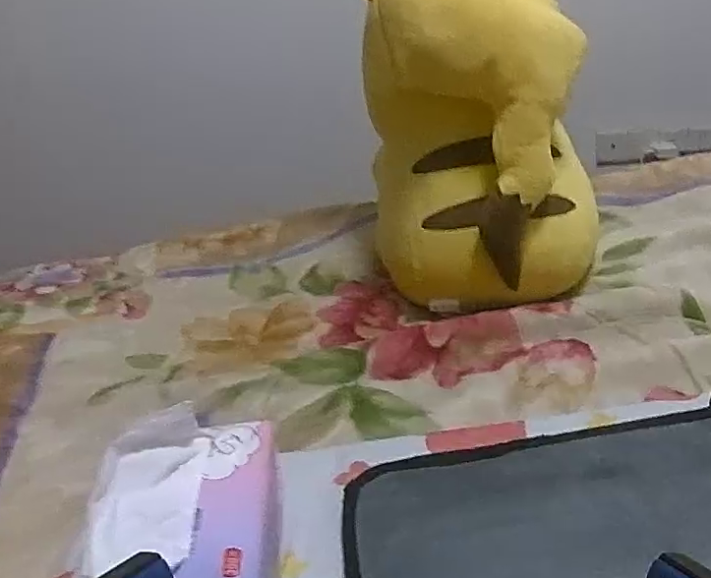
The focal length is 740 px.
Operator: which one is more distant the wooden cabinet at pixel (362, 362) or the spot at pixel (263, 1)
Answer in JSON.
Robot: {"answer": null}
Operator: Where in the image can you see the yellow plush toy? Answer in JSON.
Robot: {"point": [478, 134]}
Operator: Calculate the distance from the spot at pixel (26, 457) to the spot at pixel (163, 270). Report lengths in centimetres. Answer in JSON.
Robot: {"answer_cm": 38}
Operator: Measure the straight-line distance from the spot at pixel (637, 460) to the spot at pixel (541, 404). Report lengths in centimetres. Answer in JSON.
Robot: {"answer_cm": 13}
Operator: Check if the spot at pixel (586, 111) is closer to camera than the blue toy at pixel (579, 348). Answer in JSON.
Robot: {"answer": null}
